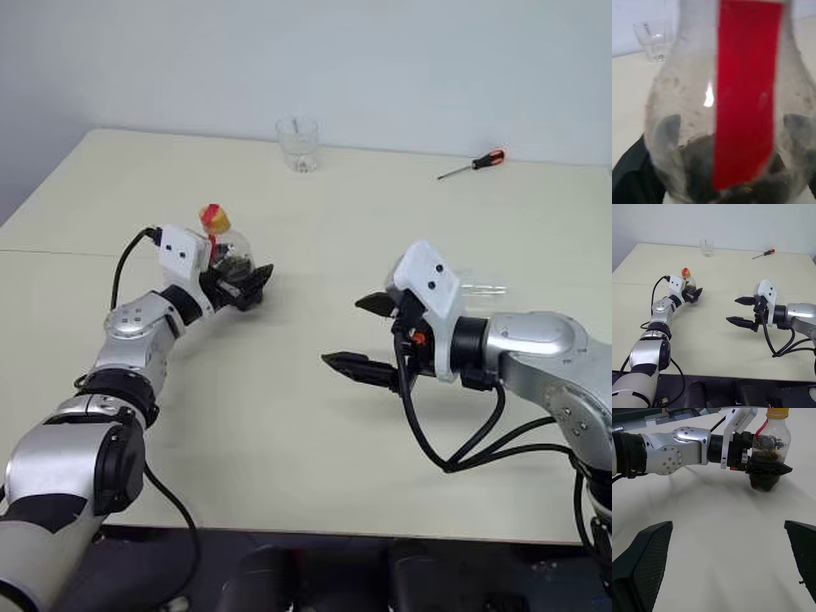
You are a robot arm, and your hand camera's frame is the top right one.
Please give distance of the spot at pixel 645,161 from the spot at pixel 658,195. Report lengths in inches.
0.7
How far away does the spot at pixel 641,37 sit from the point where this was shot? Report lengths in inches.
14.5
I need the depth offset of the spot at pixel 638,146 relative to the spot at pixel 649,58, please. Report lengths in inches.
-12.8
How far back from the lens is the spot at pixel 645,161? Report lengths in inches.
2.6
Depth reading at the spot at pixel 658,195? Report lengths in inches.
2.8
